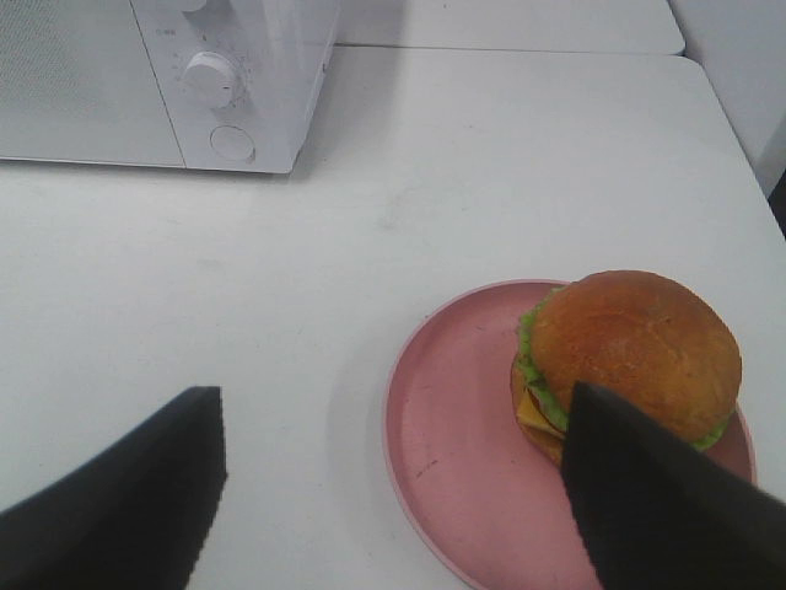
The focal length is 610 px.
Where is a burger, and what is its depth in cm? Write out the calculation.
Location: (635, 348)
Opposite edges: (511, 375), (739, 352)
Size in the image = √((739 - 511)² + (375 - 352)²) = 229 px
Real size ≈ 12.0 cm
Depth = focal length · real size / size in the image = 610 · 12.0 / 229 = 32.0 cm
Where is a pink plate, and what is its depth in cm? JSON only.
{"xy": [448, 430], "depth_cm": 38.3}
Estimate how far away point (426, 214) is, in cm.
52.1
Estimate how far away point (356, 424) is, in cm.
39.3
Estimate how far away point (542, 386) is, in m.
0.336
